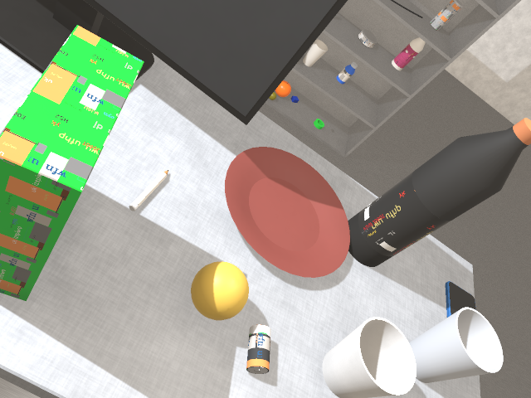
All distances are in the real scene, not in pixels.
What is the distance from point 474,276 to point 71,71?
2516 millimetres

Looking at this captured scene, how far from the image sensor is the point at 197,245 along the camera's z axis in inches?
24.00

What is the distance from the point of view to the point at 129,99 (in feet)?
2.228

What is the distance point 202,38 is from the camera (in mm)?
604

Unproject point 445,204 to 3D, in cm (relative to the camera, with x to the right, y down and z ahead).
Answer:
(24.1, 0.7, 64.1)

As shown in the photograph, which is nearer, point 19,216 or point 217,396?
point 19,216

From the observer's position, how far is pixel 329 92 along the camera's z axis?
2205mm

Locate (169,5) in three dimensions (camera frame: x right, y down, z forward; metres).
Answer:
(-0.118, -0.239, 0.590)

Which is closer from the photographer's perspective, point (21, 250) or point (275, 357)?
point (21, 250)

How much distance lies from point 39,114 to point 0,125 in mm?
254

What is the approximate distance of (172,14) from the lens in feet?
1.956

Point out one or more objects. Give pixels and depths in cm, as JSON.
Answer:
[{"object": "cup", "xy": [378, 358], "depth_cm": 62.2}, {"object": "pencil", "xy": [148, 191], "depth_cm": 60.3}]

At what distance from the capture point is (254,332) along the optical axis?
56.3 centimetres

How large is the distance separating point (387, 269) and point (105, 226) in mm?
461

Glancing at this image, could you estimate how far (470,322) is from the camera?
687mm

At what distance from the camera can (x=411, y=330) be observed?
2.442 ft

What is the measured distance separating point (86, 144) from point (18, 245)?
112 mm

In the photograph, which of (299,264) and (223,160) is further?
(223,160)
